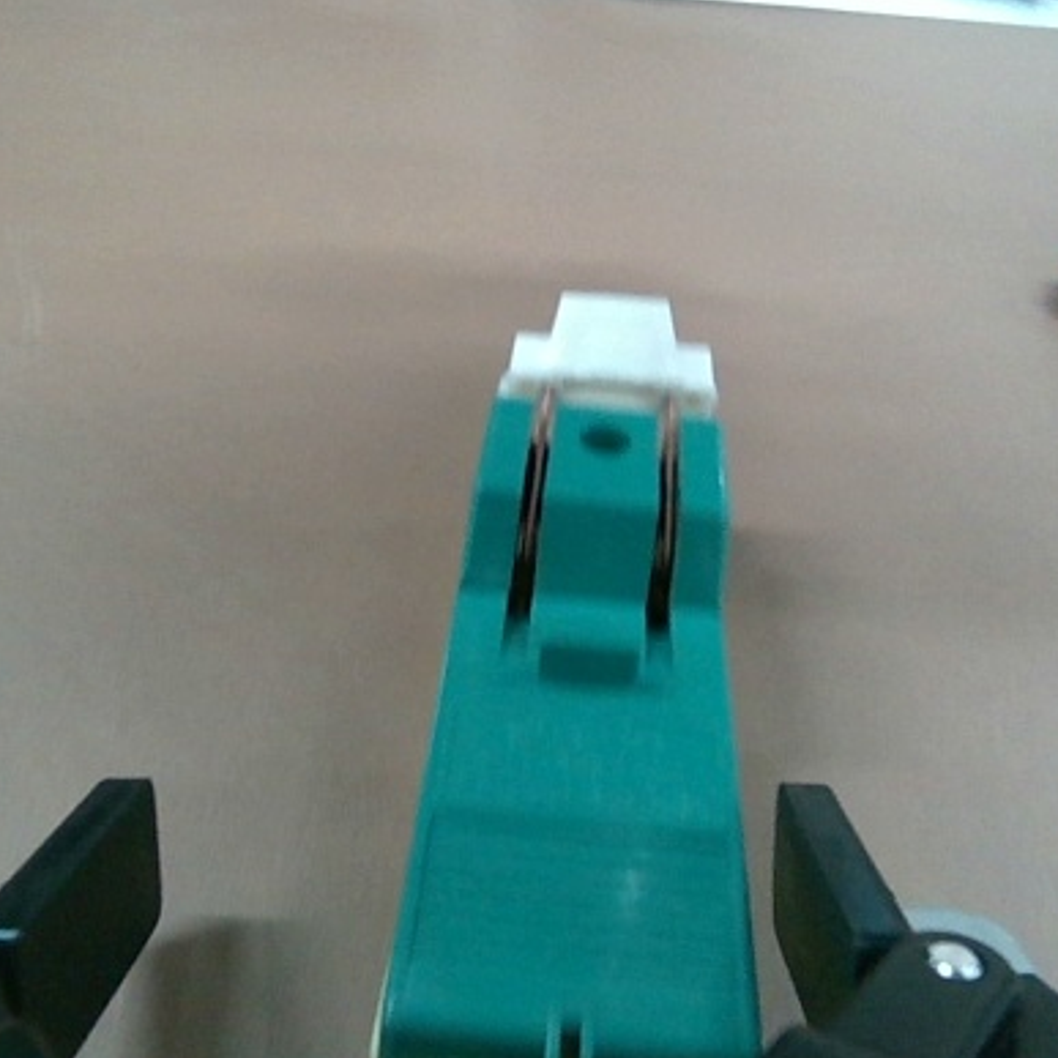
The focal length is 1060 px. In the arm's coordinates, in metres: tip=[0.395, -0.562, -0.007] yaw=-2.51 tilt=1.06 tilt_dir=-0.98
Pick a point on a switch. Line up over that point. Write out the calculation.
Switch: at (580, 791)
Where the gripper would land: (466, 844)
Error right in the image ≈ 0.015 m
Error up in the image ≈ -0.011 m, ignoring height (the point only appears above the landing spot because of the viewpoint)
Image right, in the arm's axes = (cos(yaw), sin(yaw)) = (cos(-2.51), sin(-2.51)) = (-0.807, -0.590)
Image up, in the arm's axes = (-sin(yaw), cos(yaw)) = (0.590, -0.807)
Move = error right × image right + error up × image up = 0.015 × (-0.807, -0.590) + (-0.011) × (0.590, -0.807) = (-0.019, 0.000) m
Goal = tip + move = (0.395, -0.562) + (-0.019, 0.000) = (0.376, -0.562) m
Length of the move = √((-0.019)² + 0.000²) = 0.019 m
Already lined up (within 0.02 m)? 0.019 < 0.02, so yes
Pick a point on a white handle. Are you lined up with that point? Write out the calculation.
White handle: at (608, 345)
Where the gripper would land: (466, 844)
Error right in the image ≈ 0.022 m
Error up in the image ≈ 0.074 m
Image right, in the arm's axes = (cos(yaw), sin(yaw)) = (cos(-2.51), sin(-2.51)) = (-0.807, -0.590)
Image up, in the arm's axes = (-sin(yaw), cos(yaw)) = (0.590, -0.807)
Move = error right × image right + error up × image up = 0.022 × (-0.807, -0.590) + 0.074 × (0.590, -0.807) = (0.026, -0.073) m
Goal = tip + move = (0.395, -0.562) + (0.026, -0.073) = (0.421, -0.635) m
Length of the move = √(0.026² + (-0.073)²) = 0.077 m
Lined up (within 0.02 m)? 0.077 ≥ 0.02, so no
